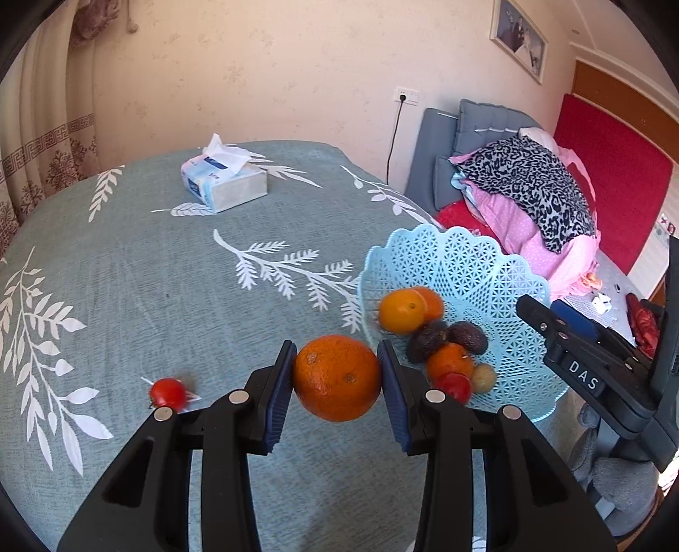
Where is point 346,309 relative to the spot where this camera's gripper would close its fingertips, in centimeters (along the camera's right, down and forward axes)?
(0.9, -0.8, 11.3)

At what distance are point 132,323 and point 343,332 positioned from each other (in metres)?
0.199

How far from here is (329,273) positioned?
10.88 inches

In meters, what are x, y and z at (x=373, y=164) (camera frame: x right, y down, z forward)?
(0.214, -0.670, 1.400)

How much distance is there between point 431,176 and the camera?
141.5 cm

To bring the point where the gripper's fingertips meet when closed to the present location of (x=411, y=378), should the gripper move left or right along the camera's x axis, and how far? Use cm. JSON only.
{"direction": "right", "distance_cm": 2.7}

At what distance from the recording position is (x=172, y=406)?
136 millimetres

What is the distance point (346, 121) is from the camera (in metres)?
1.147

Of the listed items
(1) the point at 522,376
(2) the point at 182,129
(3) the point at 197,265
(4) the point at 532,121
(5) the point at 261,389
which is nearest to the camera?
(5) the point at 261,389

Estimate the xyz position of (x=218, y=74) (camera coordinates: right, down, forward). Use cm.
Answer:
(-47.6, -83.1, 72.5)

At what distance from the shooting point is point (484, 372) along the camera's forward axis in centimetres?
17.9

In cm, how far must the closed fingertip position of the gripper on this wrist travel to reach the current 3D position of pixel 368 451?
8.8

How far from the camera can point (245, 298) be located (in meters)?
0.234

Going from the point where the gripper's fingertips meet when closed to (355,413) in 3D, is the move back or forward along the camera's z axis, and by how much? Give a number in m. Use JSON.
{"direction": "back", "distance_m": 0.035}

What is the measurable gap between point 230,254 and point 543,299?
346 mm

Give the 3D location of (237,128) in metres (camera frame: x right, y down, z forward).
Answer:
(-0.427, -0.659, 0.934)

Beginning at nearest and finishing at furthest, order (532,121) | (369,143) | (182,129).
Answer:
(182,129)
(369,143)
(532,121)

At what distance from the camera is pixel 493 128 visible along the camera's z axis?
1247 mm

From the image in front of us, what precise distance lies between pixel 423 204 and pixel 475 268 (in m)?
1.394

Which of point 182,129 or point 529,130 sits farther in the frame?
point 529,130

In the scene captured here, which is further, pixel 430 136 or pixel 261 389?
pixel 430 136

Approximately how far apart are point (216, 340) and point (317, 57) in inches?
48.50

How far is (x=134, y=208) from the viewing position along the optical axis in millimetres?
304

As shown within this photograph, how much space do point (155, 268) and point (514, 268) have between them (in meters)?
0.400

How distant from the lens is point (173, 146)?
2.738 feet

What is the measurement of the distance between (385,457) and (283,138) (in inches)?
48.79
